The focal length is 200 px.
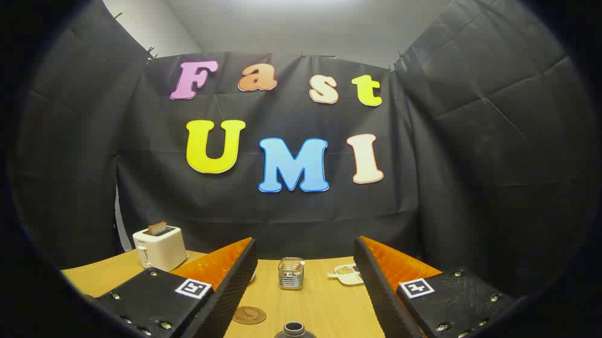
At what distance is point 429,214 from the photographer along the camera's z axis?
2.363 feet

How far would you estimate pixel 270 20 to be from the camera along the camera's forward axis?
152.7 centimetres

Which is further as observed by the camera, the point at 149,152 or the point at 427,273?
the point at 149,152

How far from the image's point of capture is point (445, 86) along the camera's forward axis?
641mm

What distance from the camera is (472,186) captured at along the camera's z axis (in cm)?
53.4

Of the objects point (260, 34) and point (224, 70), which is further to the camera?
point (260, 34)

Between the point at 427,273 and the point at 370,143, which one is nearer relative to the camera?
the point at 427,273

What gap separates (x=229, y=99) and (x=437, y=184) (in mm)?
1130

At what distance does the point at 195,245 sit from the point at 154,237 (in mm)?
390

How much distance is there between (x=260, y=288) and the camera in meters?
0.49

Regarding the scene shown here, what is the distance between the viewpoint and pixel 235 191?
2.895 ft

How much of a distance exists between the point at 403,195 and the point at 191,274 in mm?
928

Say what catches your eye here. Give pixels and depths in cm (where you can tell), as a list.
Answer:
- clear glass cup [291,273]
- small white dish [347,273]: 55.6 cm
- wooden table [335,312]
- round brown coaster [248,316]
- white toaster [160,247]: 49.3 cm

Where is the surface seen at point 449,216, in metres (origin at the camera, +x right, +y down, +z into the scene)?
(0.598, 0.227, 0.618)

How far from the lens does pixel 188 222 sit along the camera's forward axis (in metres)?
0.85

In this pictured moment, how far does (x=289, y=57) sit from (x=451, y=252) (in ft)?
4.69

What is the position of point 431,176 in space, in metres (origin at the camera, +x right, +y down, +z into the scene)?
(0.571, 0.045, 0.736)

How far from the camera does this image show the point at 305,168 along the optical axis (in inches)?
35.48
